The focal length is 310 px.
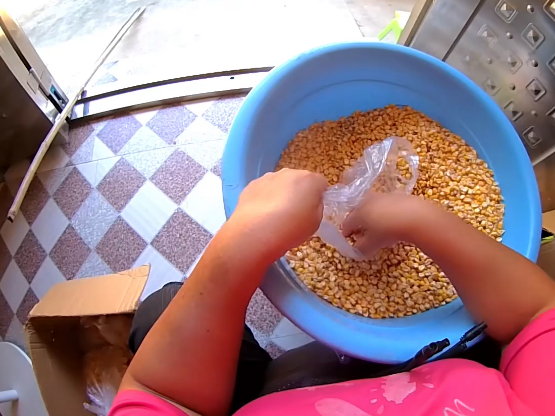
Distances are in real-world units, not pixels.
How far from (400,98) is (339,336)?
1.344 ft

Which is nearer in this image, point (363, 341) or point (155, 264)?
point (363, 341)

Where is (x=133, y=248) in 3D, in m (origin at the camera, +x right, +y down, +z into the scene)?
(-0.416, 0.119, 0.819)

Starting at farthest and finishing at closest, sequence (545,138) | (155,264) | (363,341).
(155,264) > (545,138) > (363,341)

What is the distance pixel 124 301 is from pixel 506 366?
0.580 meters

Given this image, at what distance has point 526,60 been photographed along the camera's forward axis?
481mm

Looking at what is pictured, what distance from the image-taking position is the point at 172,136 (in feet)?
3.080

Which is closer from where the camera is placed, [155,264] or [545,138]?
[545,138]

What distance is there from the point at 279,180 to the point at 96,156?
0.872m

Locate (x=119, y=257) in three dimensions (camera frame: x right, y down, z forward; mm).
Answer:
(-458, 146, 805)

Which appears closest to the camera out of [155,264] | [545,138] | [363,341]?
[363,341]

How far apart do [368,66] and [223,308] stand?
0.380m

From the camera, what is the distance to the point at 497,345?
0.286 metres

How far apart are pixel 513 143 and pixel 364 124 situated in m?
0.266

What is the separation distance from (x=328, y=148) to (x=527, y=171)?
0.341 m

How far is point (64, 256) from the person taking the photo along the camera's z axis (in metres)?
0.783

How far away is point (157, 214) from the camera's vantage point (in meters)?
0.849

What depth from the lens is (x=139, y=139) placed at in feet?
3.054

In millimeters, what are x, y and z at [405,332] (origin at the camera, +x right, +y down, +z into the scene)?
(141, 144, 310)

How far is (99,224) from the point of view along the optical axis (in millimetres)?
830

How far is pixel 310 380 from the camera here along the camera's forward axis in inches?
11.66

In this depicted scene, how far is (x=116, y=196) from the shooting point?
0.865 meters
